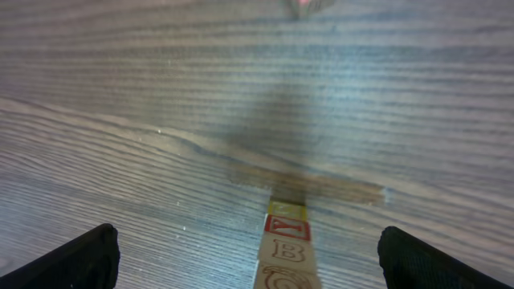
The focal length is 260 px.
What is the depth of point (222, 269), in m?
0.230
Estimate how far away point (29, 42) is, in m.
0.234
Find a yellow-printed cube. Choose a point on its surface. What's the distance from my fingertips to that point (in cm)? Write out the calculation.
Where the fingertips would meet: at (254, 239), depth ≈ 9.5 cm
Yellow-printed cube: at (281, 209), depth ≈ 20.1 cm
Forward = object depth - fingertip depth = 20.1 - 9.5 = 10.6 cm
Right of the fingertips ≈ 2.1 cm
Down from the fingertips ≈ 1.6 cm
Distance = √(forward² + right² + down²) = √(10.6² + 2.1² + 1.6²) = 10.9 cm
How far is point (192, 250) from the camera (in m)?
0.232
